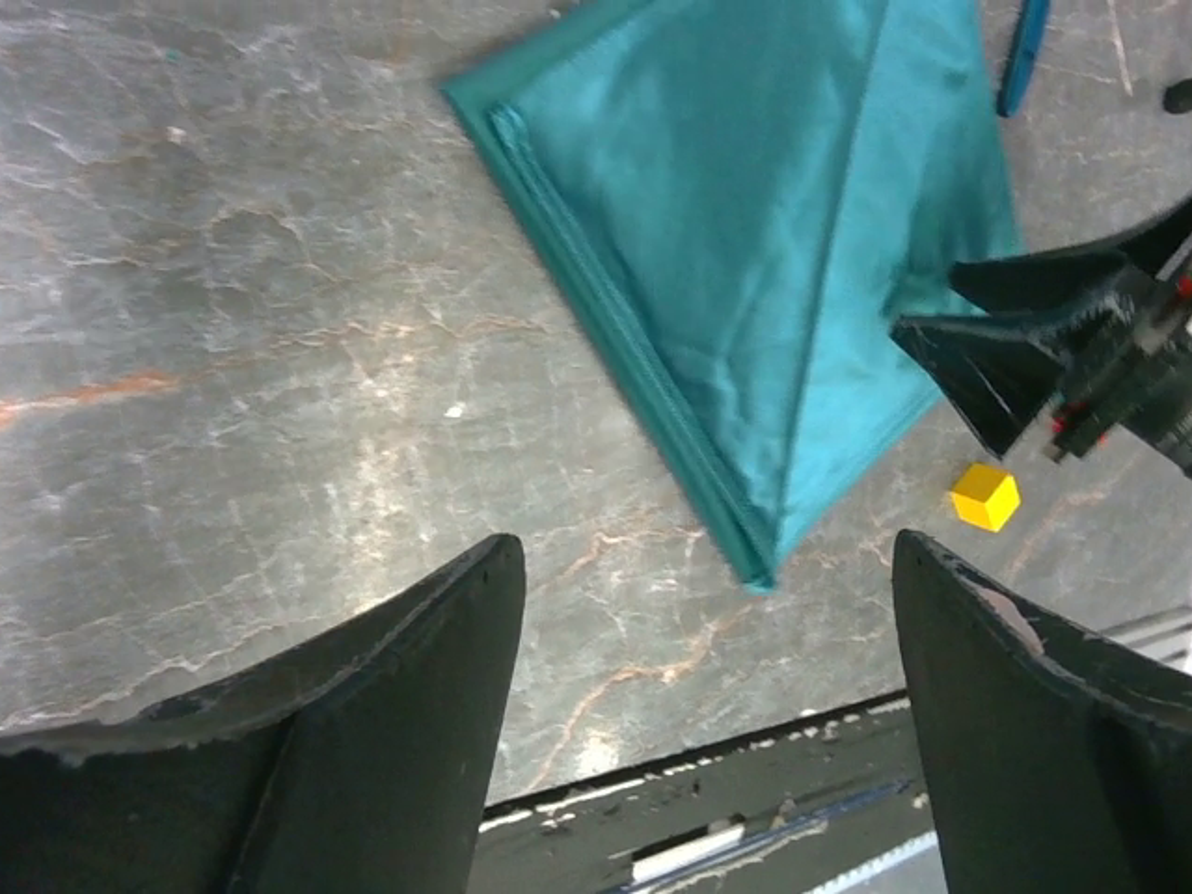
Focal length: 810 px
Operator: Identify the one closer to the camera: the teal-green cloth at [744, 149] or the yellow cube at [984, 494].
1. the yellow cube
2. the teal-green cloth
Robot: 2
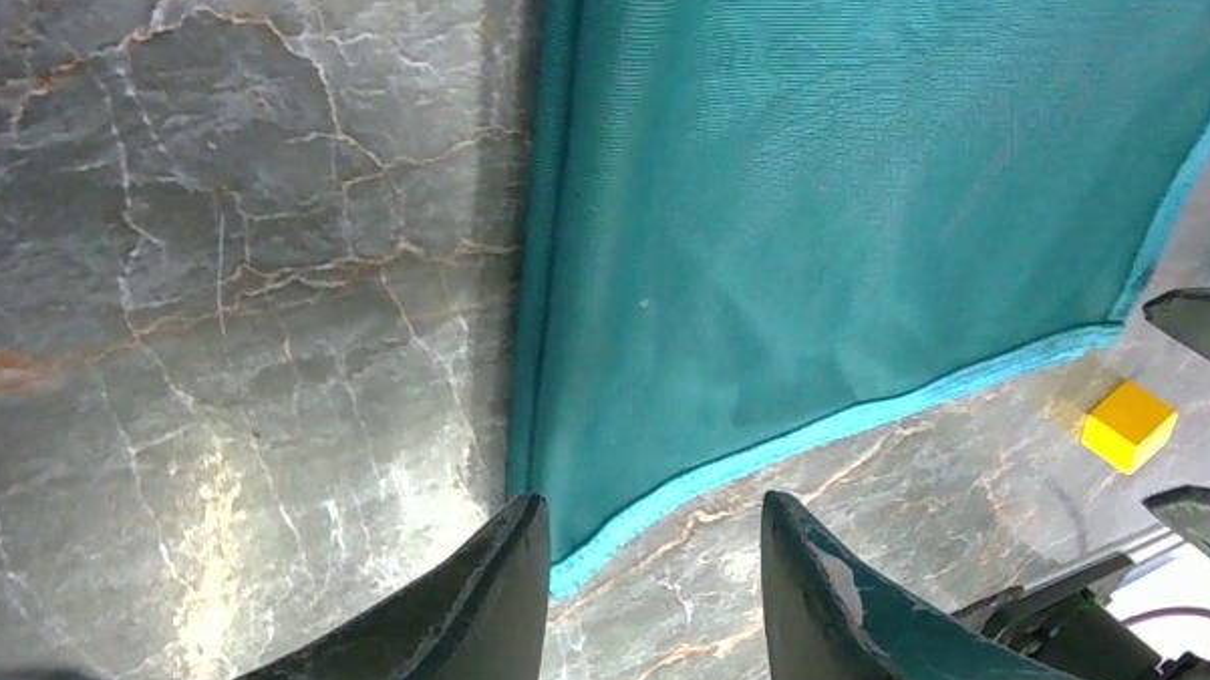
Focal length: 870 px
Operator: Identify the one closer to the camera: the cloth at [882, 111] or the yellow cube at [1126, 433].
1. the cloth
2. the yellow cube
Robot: 1
